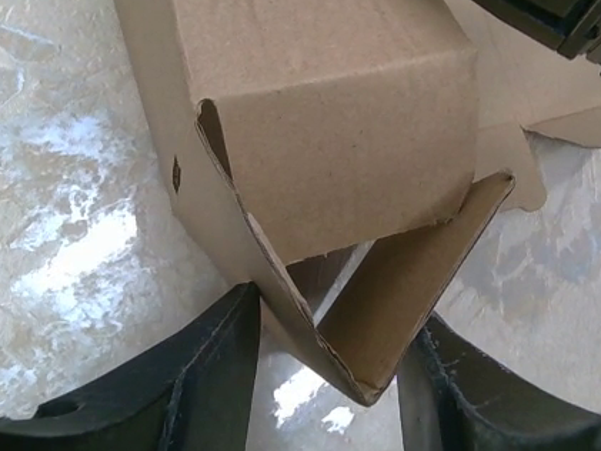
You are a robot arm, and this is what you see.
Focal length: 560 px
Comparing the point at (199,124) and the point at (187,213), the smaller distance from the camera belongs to the point at (199,124).
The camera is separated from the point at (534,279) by 23.7 cm.
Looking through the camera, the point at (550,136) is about 25.1 cm away.
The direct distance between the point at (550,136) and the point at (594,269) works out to 6.6 cm.
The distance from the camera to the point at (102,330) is 18.3 cm.
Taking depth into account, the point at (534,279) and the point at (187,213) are 15.5 cm apart.
